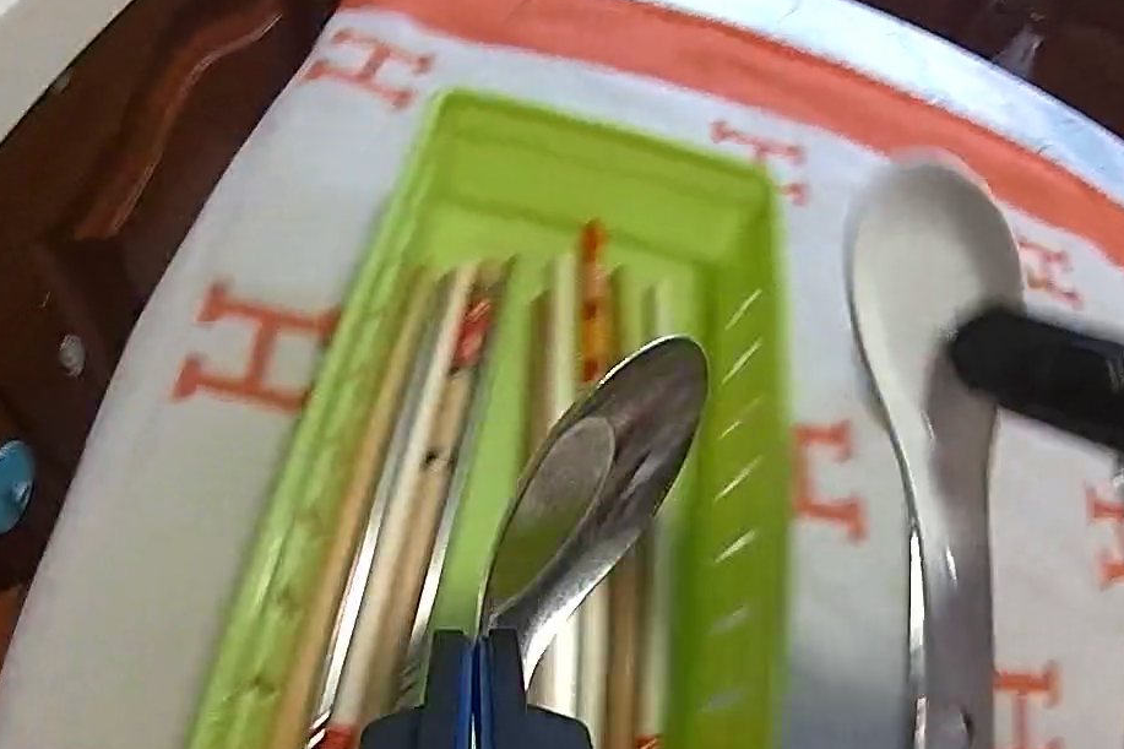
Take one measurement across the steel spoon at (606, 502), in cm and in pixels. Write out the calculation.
Actual size ~ 2.8 cm
Opposite edges: (535, 453), (646, 530)
Size in the image = sqrt((646 - 535)**2 + (530 - 453)**2) = 135 px
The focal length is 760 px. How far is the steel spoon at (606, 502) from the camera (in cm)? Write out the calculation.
Depth = focal length * actual size / size in the image = 760 * 2.8 / 135 = 15.8 cm
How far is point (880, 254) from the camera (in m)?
0.129
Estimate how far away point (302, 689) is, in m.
0.174
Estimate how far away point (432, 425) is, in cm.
21.2
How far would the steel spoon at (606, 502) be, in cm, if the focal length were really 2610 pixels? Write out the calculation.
Depth = focal length * actual size / size in the image = 2610 * 2.8 / 135 = 54.1 cm
